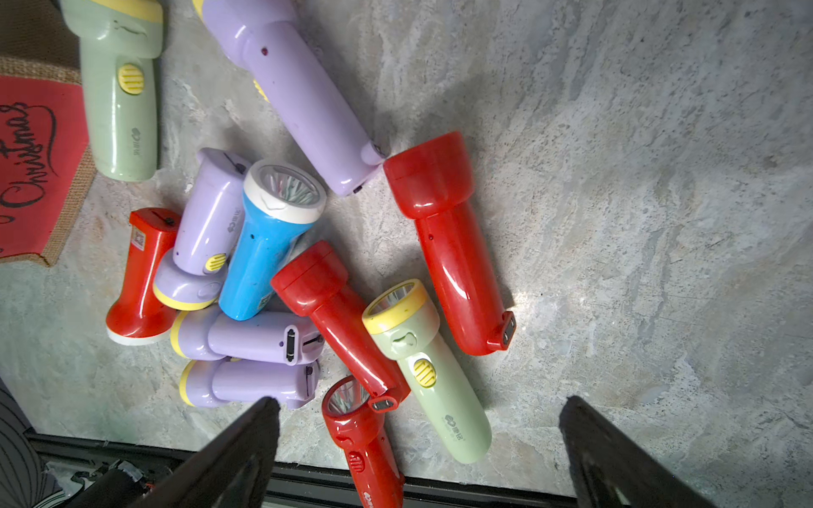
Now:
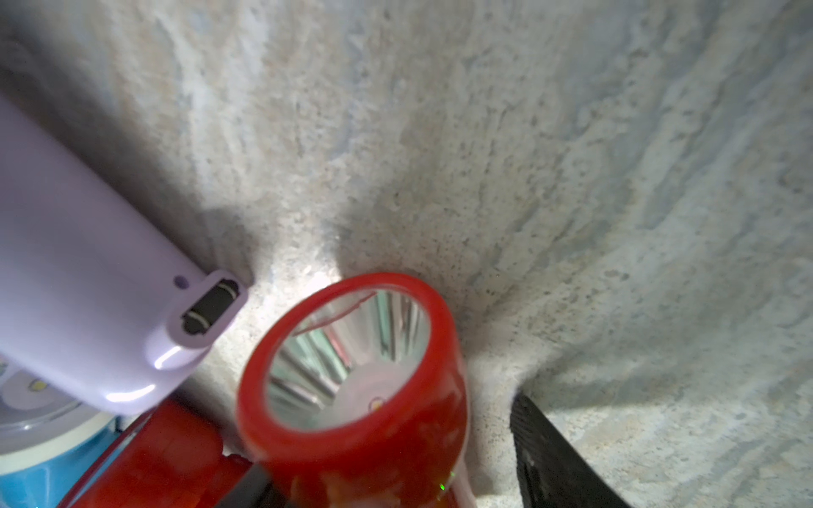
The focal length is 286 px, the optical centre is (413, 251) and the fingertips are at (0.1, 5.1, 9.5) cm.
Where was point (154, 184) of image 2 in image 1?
[357, 103]
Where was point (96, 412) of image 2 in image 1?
[320, 204]
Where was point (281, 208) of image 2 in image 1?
[412, 110]
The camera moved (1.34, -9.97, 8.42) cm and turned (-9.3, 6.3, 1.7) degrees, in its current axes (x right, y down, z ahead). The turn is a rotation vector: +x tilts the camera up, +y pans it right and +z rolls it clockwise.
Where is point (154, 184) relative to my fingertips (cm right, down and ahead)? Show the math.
Match in image 1: (357, 103)
Lens distortion: small
Without the rotation = (357, 103) rotated by (9.3, -6.3, -1.7) degrees = (310, 35)
Disparity in x = 310 − 154 = 156 px
Pixels from centre = 310 − 413 = -103 px
Depth = (focal length × move right − pixels from centre × move ahead) / disparity = (286 × 1.34 − (-103) × 8.42) / 156 = (383.24 − (-867.26)) / 156 = 1250.5 / 156 = 8.0 cm
Right of the camera ≈ -7.3 cm
Down from the camera ≈ -1.7 cm
Offset = (right, down, depth) − fingertips = (-7.3, -1.7, 8.0) − (0.1, 5.1, 9.5) = (-7.4, -6.8, -1.5) cm
Between the fingers? no
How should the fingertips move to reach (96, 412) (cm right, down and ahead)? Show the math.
Match in image 1: (320, 204)
Lens distortion: small
Without the rotation = (320, 204) rotated by (9.3, -6.3, -1.7) degrees = (277, 155)
Disparity in y = 155 − 412 = -257 px
Pixels from centre = 155 − 251 = -96 px
Depth = (focal length × move down − pixels from centre × move ahead) / disparity = (286 × (-9.97) − (-96) × 8.42) / (-257) = (-2851.42 − (-808.32)) / (-257) = -2043.1 / (-257) = 7.9 cm
Right of the camera ≈ -8.8 cm
Down from the camera ≈ 4.2 cm
Offset = (right, down, depth) − fingertips = (-8.8, 4.2, 7.9) − (0.1, 5.1, 9.5) = (-8.9, -0.9, -1.6) cm
Between the fingers? no
